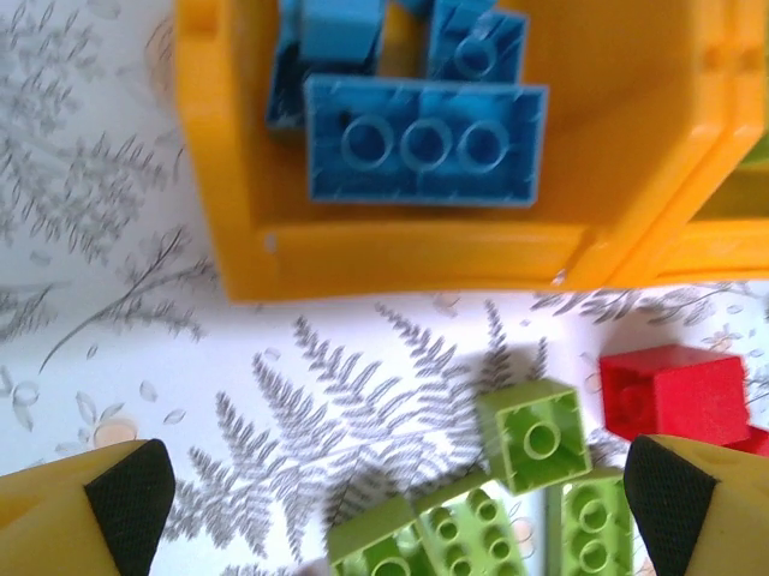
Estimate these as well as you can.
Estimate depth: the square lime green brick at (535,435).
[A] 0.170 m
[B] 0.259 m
[A]
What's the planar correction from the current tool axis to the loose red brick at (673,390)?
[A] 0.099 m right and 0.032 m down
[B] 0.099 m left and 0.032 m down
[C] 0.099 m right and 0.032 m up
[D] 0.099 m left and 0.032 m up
[A]
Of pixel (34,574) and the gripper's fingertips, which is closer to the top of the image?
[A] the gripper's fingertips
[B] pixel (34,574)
[A]
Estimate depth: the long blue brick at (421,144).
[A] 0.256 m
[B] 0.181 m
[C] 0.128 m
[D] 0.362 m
[C]
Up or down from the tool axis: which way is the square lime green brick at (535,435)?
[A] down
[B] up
[A]
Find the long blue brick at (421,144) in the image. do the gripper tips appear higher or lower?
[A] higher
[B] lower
[B]
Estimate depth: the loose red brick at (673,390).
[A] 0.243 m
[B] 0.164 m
[B]
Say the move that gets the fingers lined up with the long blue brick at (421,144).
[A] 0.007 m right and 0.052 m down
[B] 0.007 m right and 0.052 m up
[B]
